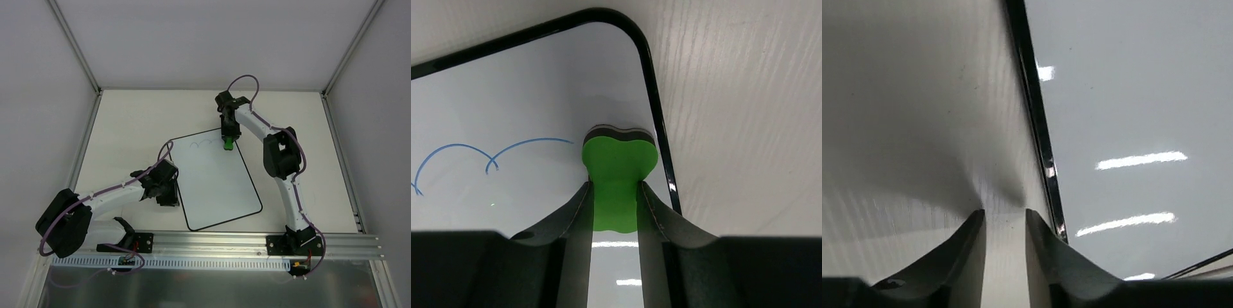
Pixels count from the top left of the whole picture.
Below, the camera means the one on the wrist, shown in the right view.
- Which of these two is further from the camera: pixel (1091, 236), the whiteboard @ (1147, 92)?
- I think pixel (1091, 236).
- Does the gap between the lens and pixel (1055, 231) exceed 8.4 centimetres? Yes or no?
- Yes.
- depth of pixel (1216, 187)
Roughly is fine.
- I'd estimate 19 centimetres.
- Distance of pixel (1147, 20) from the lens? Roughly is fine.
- Close to 12 centimetres.
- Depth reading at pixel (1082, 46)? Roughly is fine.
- About 12 centimetres from the camera.
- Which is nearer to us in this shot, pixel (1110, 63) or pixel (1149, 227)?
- Closer: pixel (1110, 63)
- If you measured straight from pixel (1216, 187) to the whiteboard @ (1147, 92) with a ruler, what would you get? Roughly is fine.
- It comes to 9 centimetres.
